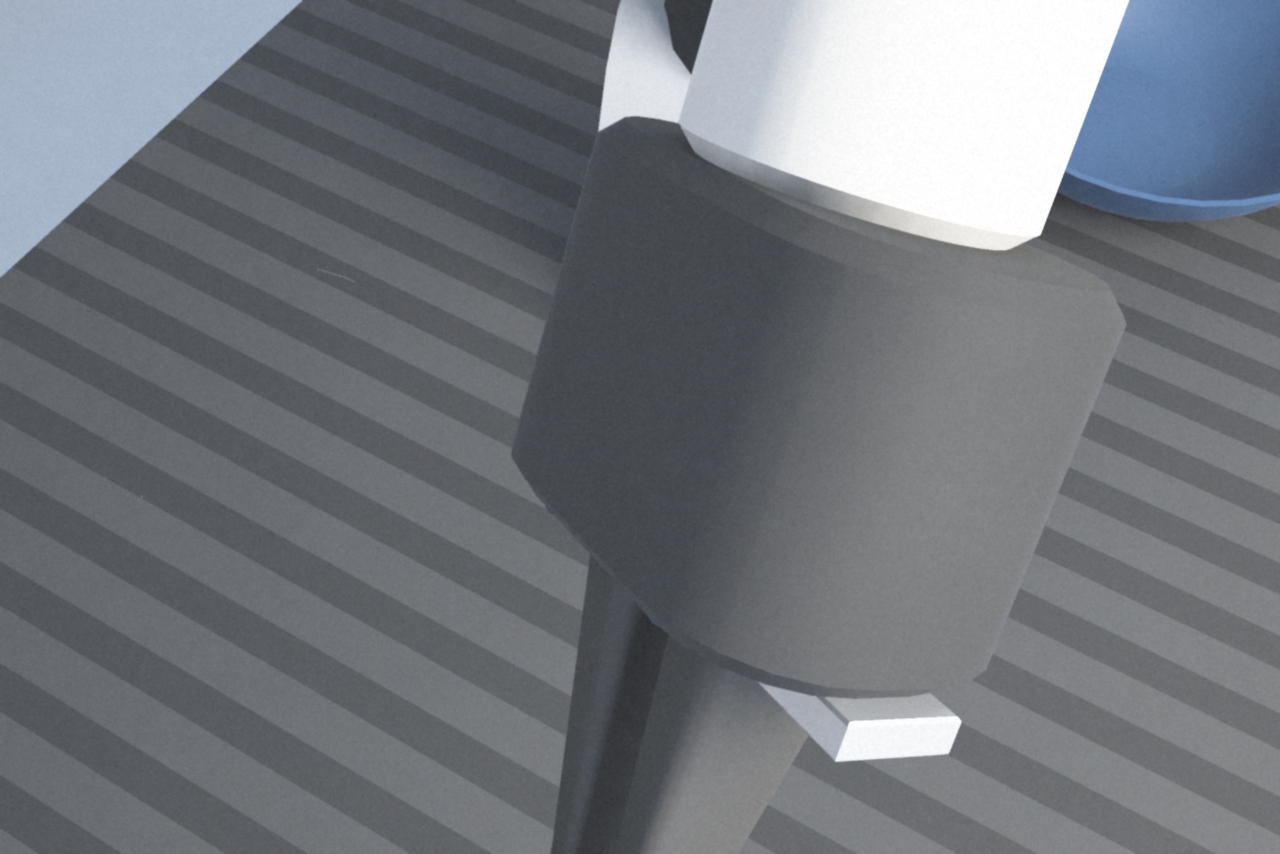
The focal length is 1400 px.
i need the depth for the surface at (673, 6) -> 0.454 m
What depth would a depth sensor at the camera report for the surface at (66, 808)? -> 0.450 m
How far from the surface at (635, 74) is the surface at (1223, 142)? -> 0.309 m
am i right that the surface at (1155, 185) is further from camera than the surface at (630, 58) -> Yes
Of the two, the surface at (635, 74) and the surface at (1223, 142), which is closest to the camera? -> The surface at (635, 74)
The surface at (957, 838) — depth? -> 0.453 m
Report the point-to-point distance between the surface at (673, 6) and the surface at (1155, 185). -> 0.268 m
